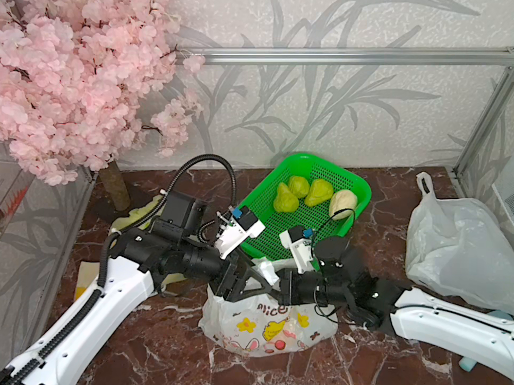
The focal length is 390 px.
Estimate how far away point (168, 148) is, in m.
0.948
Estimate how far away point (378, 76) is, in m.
1.037
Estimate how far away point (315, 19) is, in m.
0.923
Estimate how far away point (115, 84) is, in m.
0.736
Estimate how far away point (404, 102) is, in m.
1.103
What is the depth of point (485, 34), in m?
0.948
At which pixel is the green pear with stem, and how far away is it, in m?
(284, 202), 1.071 m
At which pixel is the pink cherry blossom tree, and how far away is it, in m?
(69, 70), 0.732 m
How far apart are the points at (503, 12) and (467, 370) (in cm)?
81.5
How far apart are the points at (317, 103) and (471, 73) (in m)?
0.407
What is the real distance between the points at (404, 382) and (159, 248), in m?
0.626
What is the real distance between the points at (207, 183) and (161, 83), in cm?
42.2
